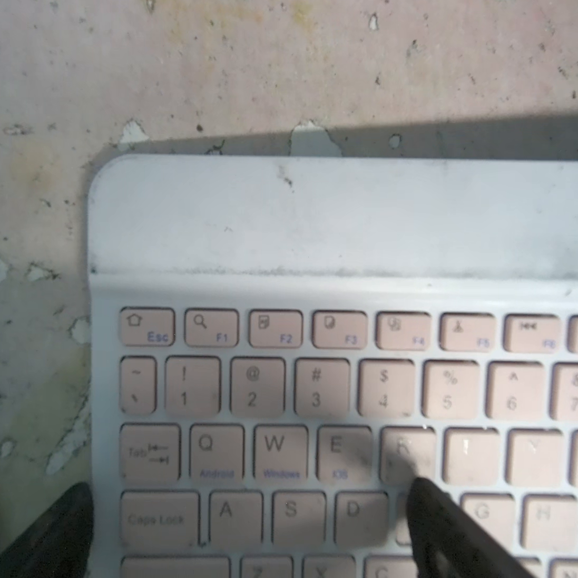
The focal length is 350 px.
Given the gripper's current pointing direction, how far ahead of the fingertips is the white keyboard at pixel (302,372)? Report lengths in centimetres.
0.6
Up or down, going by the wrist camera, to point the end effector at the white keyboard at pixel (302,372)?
up
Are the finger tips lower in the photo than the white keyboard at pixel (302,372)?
yes
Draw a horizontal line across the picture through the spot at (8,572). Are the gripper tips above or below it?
above
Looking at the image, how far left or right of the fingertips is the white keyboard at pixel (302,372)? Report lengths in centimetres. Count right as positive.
+1.2
